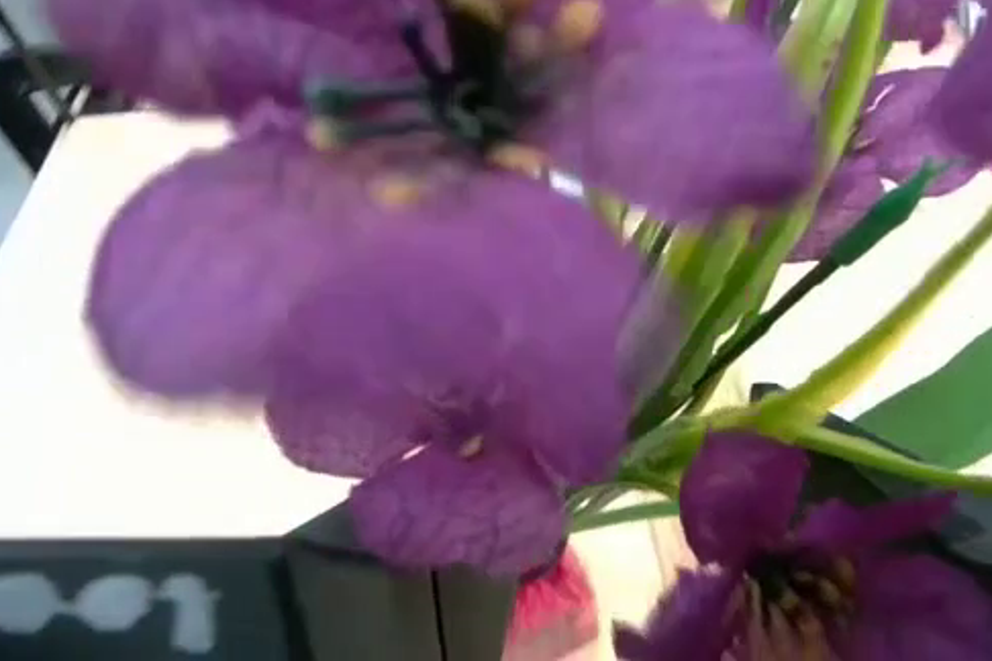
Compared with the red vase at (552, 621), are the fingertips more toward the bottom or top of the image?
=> The fingertips are nearer the top of the image than the red vase at (552, 621).
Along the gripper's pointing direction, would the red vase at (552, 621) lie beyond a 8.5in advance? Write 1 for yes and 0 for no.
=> 0
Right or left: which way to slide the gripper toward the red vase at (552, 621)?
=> Looks like left.
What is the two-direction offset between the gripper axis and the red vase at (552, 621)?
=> The gripper should go 1.0in to the left and 6.9in down.
